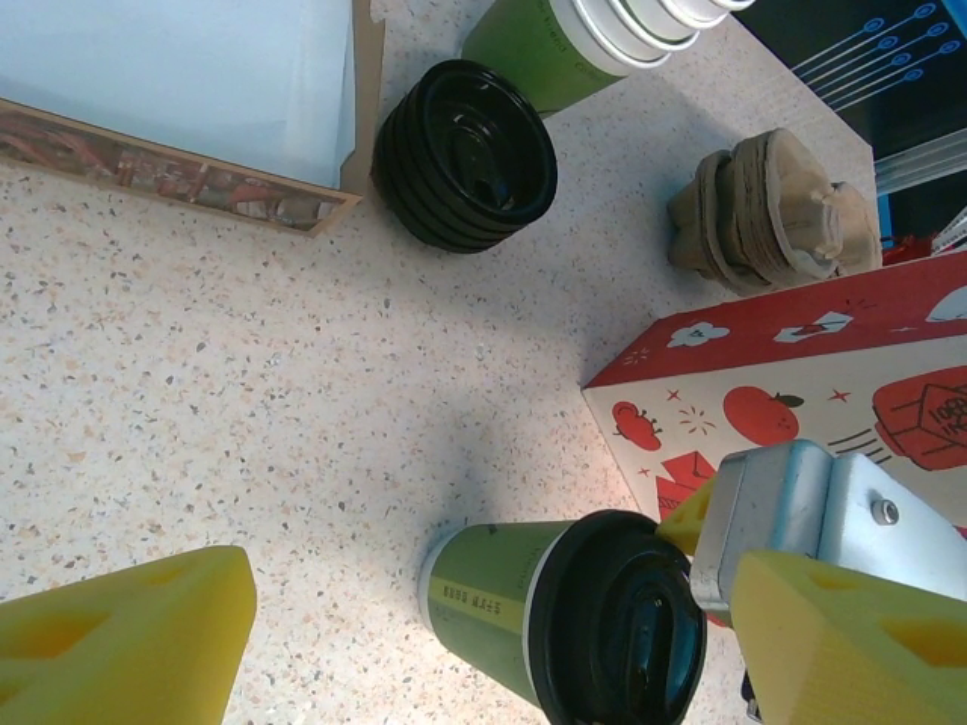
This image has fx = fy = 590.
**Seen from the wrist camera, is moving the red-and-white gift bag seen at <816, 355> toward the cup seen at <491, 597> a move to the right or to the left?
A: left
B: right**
A

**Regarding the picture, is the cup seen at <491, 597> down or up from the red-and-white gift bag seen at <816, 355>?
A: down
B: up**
A

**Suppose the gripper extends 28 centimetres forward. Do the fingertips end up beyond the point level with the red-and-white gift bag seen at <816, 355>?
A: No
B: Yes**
B

